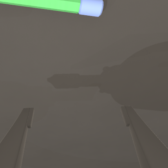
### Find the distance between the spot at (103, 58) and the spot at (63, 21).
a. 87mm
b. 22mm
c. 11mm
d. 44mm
d.

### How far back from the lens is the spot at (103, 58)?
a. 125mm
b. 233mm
a.

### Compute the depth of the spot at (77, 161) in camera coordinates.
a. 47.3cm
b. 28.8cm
b.

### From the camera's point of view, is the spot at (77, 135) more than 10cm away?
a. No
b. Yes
b.

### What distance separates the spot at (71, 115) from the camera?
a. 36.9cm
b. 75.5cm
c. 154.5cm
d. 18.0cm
d.

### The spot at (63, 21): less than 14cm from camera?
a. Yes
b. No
a.

